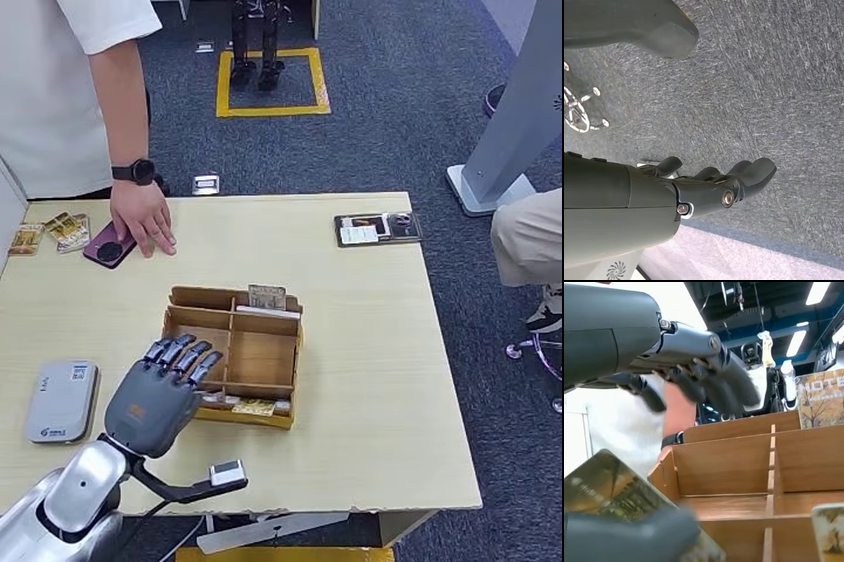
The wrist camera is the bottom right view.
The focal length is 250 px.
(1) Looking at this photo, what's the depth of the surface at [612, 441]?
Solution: ~67.6 cm.
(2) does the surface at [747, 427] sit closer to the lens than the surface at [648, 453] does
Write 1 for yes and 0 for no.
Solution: 1
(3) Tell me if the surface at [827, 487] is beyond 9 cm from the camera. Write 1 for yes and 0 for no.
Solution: 1
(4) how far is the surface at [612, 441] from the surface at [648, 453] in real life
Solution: ~10.4 cm.
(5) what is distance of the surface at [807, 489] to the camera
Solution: ~19.4 cm.
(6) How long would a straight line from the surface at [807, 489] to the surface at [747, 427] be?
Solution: ~7.2 cm.
